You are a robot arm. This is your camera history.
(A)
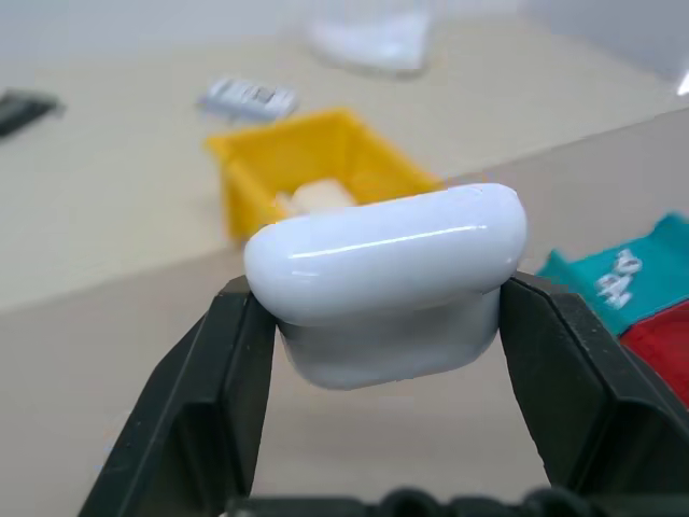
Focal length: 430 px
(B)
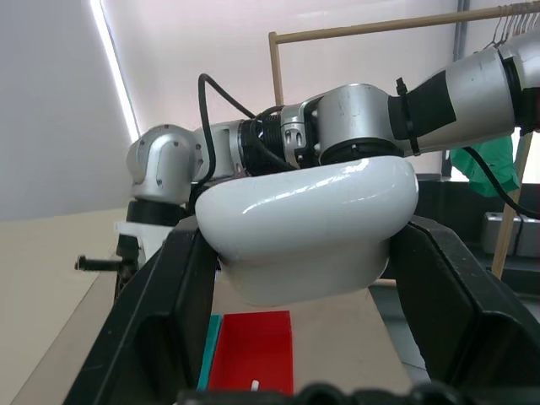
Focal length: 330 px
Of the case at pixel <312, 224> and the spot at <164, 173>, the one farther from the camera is the spot at <164, 173>.
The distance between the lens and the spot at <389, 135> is 0.262 m.
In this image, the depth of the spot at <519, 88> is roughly 0.226 m.
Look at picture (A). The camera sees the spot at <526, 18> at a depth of 0.793 m.
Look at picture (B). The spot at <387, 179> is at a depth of 0.076 m.
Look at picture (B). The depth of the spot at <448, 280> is 0.066 m.
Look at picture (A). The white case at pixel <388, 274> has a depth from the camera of 0.074 m.
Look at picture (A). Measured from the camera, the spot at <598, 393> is 0.061 m away.
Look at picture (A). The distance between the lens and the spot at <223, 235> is 0.305 m.
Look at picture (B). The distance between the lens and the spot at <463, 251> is 0.071 m.
